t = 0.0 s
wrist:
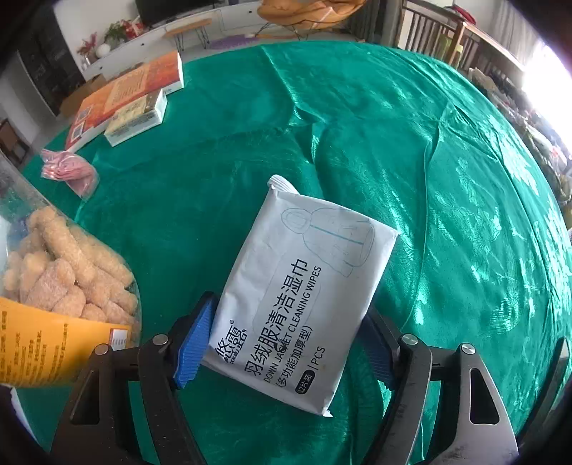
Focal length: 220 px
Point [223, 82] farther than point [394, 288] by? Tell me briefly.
9.5 centimeters farther.
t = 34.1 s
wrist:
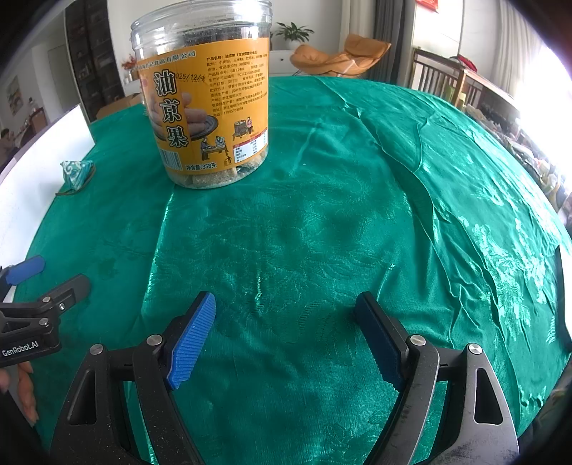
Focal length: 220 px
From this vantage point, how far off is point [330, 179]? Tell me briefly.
18.5 centimeters from the camera.
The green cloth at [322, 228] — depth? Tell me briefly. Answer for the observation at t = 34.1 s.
Maybe 15.2 centimeters.
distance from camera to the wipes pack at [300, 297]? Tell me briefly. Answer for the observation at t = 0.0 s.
Somewhere near 9.9 centimeters.
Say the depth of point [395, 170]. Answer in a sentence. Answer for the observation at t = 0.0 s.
It's about 15.2 centimeters away.
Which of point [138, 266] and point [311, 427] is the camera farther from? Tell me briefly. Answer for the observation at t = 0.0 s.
Farther: point [138, 266]
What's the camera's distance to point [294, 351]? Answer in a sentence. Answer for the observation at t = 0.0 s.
The camera is 9.3 centimeters from point [294, 351].
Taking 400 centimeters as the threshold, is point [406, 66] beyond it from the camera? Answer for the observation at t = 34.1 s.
No.
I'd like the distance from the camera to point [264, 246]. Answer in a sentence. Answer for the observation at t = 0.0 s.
It's roughly 10.8 centimeters from the lens.
